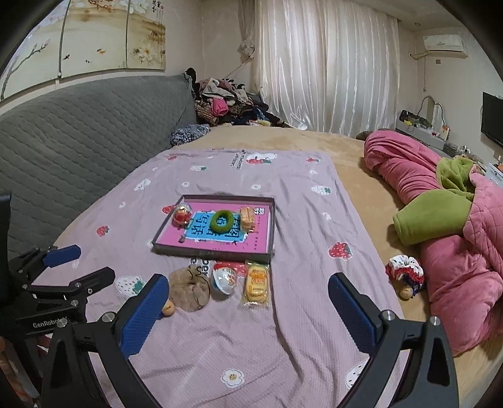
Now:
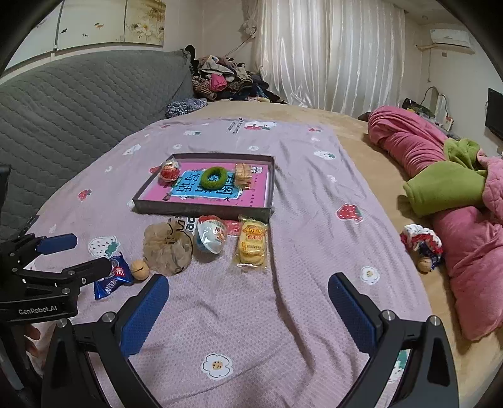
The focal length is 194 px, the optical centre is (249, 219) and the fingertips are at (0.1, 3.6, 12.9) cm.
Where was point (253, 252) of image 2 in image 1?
[257, 293]
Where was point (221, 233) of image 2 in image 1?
[232, 279]
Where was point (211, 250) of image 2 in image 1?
[225, 292]
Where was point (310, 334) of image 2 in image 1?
[301, 353]
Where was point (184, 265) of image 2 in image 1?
[204, 303]
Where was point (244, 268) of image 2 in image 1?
[251, 305]
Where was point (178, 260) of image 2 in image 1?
[198, 299]
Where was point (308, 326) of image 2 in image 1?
[299, 347]
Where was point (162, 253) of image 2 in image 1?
[185, 294]
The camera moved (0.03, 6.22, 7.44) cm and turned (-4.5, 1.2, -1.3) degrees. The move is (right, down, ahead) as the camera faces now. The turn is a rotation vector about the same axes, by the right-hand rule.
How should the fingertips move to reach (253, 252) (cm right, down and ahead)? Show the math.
In image 1: (257, 293)
Lens distortion: too large to triangulate
Estimated depth ≈ 27.0 cm
Right of the camera = (x − centre x) × depth / focal length = (253 − 249) × 27.0 / 194 = 0.6 cm
Down from the camera = (y − centre y) × depth / focal length = (252 − 219) × 27.0 / 194 = 4.6 cm
Offset = (right, down, depth) − fingertips = (0.6, 4.6, 27.0) − (0.1, 3.6, 12.9) = (0.5, 1.0, 14.1) cm
Would closing now pinch that exact spot? no
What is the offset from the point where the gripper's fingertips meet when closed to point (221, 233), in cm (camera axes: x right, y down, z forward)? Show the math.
In image 1: (232, 279)
Lens distortion: too large to triangulate
Estimated depth ≈ 28.4 cm
Right of the camera = (x − centre x) × depth / focal length = (221 − 249) × 28.4 / 194 = -4.1 cm
Down from the camera = (y − centre y) × depth / focal length = (233 − 219) × 28.4 / 194 = 2.0 cm
Offset = (right, down, depth) − fingertips = (-4.1, 2.0, 28.4) − (0.1, 3.6, 12.9) = (-4.2, -1.6, 15.5) cm
Would closing now pinch that exact spot? no
